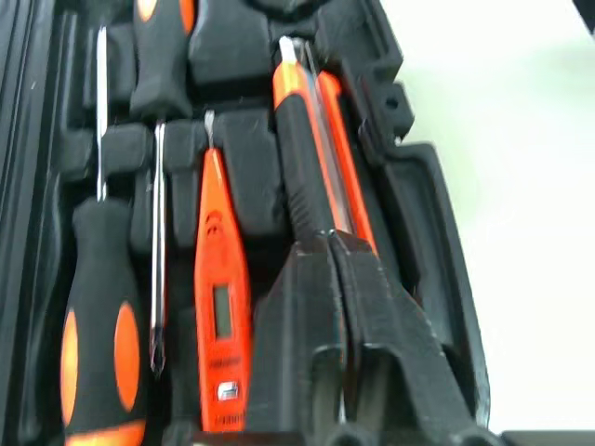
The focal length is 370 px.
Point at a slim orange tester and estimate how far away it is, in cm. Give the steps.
Position in the image: (221, 308)
Edges: (195, 272), (246, 270)
Size in the image = √((246 - 195)² + (272 - 270)²) = 51 px
Actual size ≈ 1.7 cm
Distance from the camera = focal length · actual size / size in the image = 370 · 1.7 / 51 = 12.3 cm
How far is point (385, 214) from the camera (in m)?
0.14
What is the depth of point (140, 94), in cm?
14.5
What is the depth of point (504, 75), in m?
0.18
